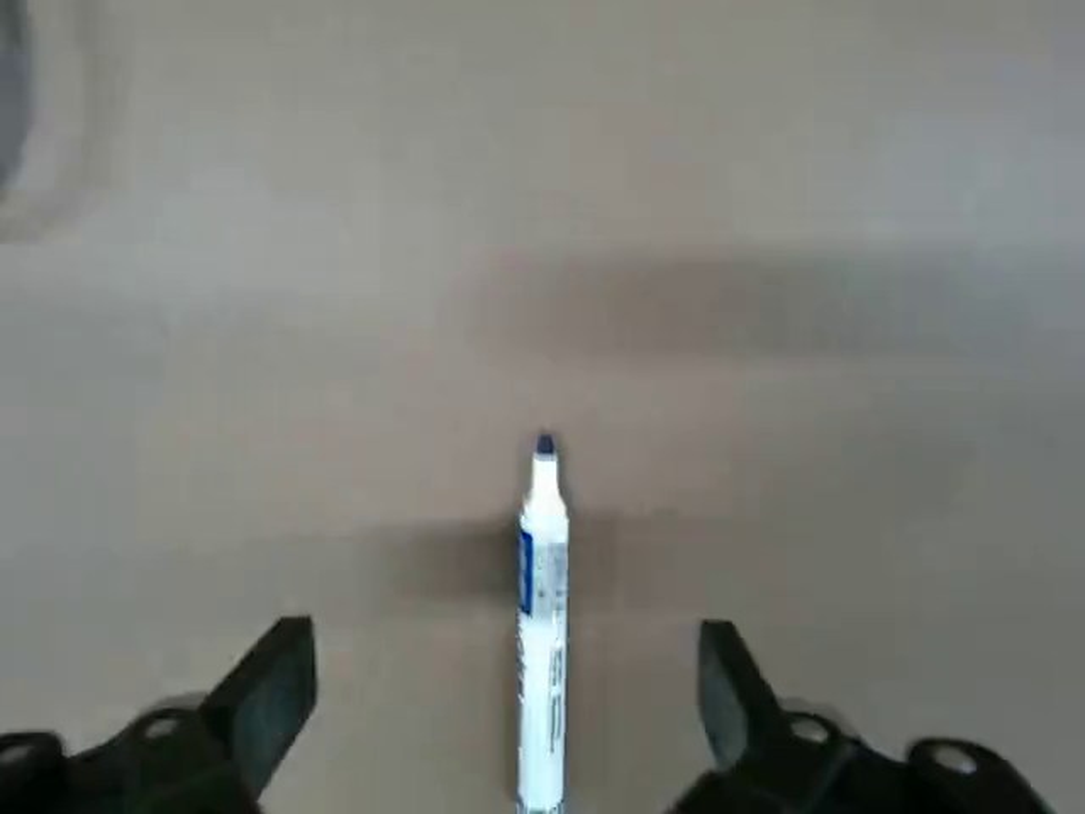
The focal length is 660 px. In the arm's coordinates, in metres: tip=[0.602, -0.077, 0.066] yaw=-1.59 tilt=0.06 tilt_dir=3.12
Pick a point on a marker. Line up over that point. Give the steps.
Marker: pixel (545, 518)
Going straight down, the gripper lands at: (522, 541)
Error right in the picture: about 0.007 m
Error up in the picture: about 0.008 m
Picture right, in the arm's axes = (cos(yaw), sin(yaw)) = (cos(-1.59), sin(-1.59)) = (-0.019, -1.000)
Picture up, in the arm's axes = (-sin(yaw), cos(yaw)) = (1.000, -0.019)
Move = error right * picture right + error up * picture up = 0.007 * (-0.019, -1.000) + 0.008 * (1.000, -0.019) = (0.008, -0.007) m
Goal = tip + move = (0.602, -0.077) + (0.008, -0.007) = (0.610, -0.084) m
Length of the move = sqrt(0.008^2 + (-0.007)^2) = 0.011 m
Lined up to begin with (within 0.02 m)? 0.011 < 0.02, so yes
